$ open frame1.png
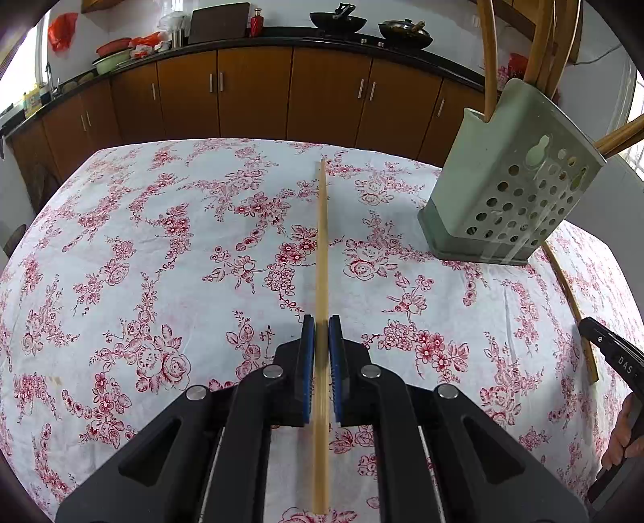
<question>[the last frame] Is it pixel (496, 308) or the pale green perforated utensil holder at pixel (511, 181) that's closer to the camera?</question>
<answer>pale green perforated utensil holder at pixel (511, 181)</answer>
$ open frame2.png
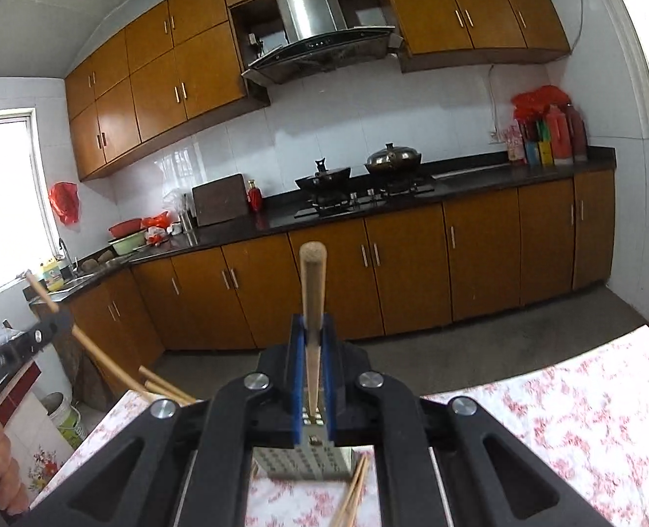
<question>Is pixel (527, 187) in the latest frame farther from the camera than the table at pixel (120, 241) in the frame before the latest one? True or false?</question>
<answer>true</answer>
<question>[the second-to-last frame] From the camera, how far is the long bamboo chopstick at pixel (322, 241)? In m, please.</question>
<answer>0.165</answer>
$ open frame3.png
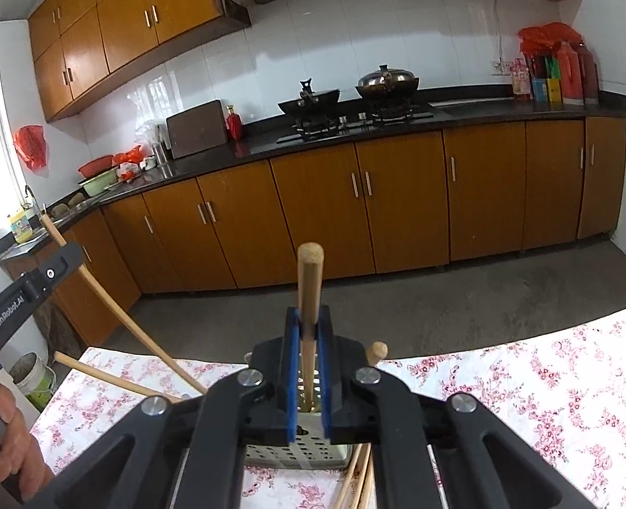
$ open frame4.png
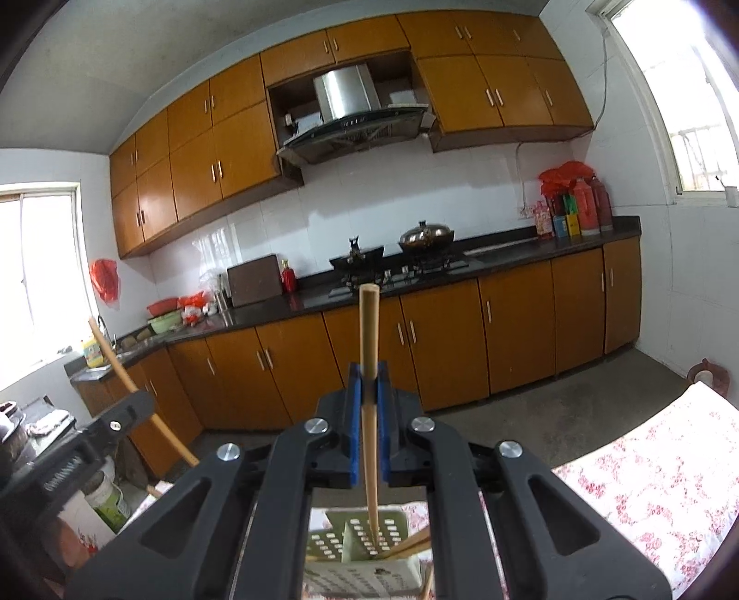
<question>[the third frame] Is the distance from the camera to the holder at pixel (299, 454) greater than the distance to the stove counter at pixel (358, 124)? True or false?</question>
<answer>false</answer>
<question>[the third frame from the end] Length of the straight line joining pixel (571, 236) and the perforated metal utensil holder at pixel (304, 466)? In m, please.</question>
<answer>1.686</answer>
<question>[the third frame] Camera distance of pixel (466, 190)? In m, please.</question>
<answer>1.247</answer>
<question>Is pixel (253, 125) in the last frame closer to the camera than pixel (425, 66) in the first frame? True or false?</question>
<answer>false</answer>
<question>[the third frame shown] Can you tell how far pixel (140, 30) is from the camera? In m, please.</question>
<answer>1.171</answer>
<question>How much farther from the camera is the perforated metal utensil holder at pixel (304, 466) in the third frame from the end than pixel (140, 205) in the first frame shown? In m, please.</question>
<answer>0.166</answer>
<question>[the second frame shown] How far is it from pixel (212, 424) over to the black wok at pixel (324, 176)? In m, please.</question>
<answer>1.482</answer>
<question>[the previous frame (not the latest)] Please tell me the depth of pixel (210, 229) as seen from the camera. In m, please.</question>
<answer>1.529</answer>
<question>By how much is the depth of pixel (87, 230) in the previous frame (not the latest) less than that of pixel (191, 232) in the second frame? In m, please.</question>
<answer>0.497</answer>
